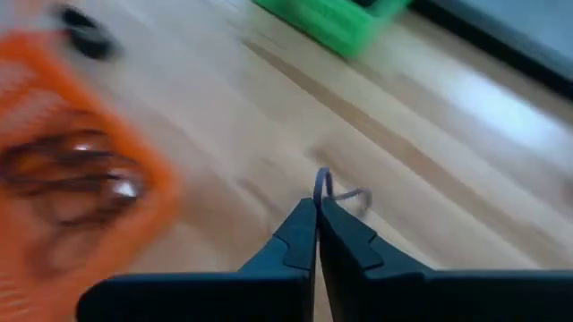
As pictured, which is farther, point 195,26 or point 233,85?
point 195,26

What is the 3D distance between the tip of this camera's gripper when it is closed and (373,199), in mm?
102

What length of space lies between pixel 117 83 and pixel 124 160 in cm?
7.5

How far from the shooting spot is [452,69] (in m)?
0.250

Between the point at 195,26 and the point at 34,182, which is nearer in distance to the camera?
the point at 34,182

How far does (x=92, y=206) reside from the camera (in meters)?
0.186

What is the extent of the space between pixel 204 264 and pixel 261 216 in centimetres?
4.5

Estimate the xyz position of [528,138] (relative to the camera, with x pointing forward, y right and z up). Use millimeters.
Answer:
(226, 185, 18)

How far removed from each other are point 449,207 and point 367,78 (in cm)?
11.9

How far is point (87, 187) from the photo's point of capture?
189mm

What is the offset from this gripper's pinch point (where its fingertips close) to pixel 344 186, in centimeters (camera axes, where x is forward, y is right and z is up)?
(9.4, 2.6, 0.1)

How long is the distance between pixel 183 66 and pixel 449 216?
0.233 metres

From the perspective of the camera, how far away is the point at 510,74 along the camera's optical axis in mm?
251

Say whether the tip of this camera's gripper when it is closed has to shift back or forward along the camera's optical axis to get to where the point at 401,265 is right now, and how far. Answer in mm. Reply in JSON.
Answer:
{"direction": "back", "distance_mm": 50}

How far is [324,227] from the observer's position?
0.275 ft

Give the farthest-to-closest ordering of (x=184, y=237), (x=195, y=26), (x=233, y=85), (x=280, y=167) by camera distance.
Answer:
(x=195, y=26) > (x=233, y=85) > (x=280, y=167) > (x=184, y=237)

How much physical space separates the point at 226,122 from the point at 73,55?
0.478 feet

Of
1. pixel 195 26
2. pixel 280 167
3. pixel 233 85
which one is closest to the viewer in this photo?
pixel 280 167

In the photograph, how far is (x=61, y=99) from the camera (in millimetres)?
210

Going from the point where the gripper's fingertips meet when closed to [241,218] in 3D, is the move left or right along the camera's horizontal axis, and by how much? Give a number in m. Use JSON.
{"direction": "left", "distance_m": 0.044}

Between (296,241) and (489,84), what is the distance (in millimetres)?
257

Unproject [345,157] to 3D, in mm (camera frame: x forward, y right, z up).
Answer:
(212, 39, 2)

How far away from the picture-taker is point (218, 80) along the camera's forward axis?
0.235m

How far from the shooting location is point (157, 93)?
22.8 cm

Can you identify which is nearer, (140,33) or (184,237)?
(184,237)

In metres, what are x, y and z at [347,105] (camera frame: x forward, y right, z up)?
(0.231, 0.044, 0.045)

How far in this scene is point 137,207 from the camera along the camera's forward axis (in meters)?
0.184
